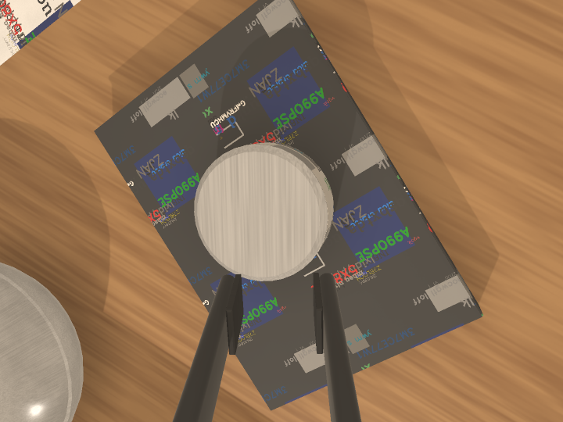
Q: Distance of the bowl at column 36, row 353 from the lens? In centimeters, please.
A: 40.1 centimeters
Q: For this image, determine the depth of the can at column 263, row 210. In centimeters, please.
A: 26.9 centimeters
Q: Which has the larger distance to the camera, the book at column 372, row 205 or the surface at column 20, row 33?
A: the surface at column 20, row 33
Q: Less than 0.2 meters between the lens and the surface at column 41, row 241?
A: no
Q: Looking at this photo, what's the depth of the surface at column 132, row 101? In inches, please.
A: 12.4 inches
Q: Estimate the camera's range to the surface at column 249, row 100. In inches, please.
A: 11.6 inches
